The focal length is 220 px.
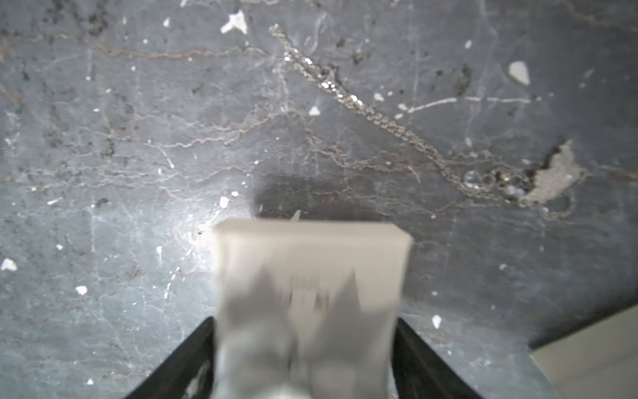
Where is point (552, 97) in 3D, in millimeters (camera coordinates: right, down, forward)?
(92, -36, 84)

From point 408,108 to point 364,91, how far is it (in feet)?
0.063

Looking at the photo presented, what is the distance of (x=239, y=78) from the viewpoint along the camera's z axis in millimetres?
97

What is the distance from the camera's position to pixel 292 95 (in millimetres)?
95

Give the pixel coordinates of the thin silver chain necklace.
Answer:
[376,117]

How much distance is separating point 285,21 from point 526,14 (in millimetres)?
87

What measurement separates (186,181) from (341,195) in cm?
7.6

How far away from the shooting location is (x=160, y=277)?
5.02 inches

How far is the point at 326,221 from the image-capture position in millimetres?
106

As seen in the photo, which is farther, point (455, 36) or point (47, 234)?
point (47, 234)

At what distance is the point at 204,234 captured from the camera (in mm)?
117

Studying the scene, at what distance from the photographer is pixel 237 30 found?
0.303ft

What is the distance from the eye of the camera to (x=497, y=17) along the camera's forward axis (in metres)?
0.080

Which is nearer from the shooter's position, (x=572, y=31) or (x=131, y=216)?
(x=572, y=31)

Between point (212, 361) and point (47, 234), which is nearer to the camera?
point (212, 361)

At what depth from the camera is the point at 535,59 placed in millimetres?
82

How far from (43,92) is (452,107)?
0.190m

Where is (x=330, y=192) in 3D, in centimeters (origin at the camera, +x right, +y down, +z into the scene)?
(1.0, -0.3, 10.3)
